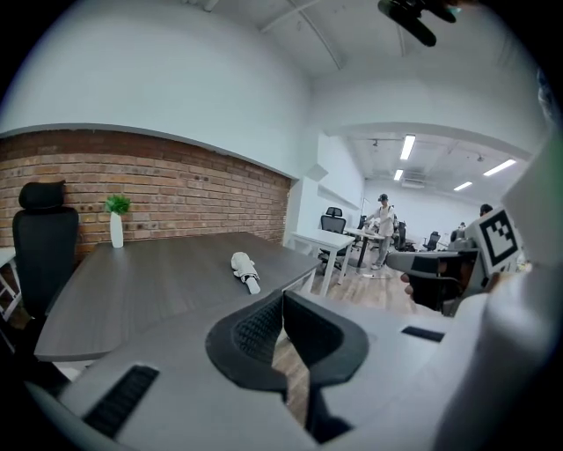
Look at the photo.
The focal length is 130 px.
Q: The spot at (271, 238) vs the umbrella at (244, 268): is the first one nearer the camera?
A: nope
